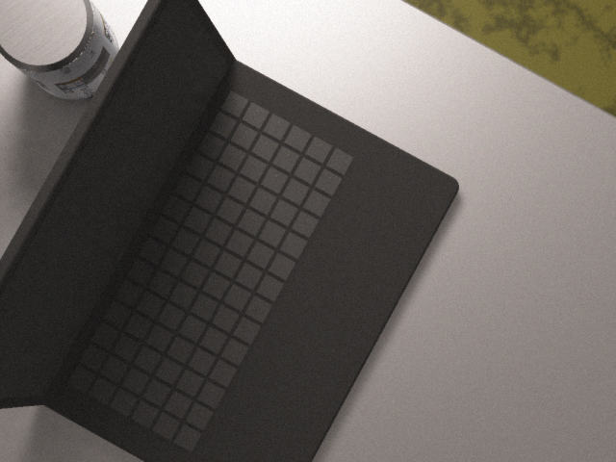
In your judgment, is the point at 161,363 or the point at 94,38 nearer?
the point at 94,38

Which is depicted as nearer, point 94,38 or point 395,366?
point 94,38

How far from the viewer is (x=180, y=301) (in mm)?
819

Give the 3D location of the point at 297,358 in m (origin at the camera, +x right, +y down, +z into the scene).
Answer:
(-0.008, 0.100, 0.817)

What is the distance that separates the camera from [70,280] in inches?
29.04

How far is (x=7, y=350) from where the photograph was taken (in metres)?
0.694

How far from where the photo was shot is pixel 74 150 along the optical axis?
639mm

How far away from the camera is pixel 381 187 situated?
0.826m

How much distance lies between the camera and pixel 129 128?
2.293 feet

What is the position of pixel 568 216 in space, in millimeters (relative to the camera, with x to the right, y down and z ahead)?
(208, -12, 837)

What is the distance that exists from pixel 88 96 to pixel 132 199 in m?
0.116

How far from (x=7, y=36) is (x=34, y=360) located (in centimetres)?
23.1

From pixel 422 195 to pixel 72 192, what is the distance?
289 millimetres

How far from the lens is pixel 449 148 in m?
0.840

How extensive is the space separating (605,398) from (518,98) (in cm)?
24.9

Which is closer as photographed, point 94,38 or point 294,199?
point 94,38

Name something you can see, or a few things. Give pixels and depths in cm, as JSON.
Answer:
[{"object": "laptop", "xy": [209, 256], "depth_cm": 82.2}]

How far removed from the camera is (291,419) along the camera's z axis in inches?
32.06
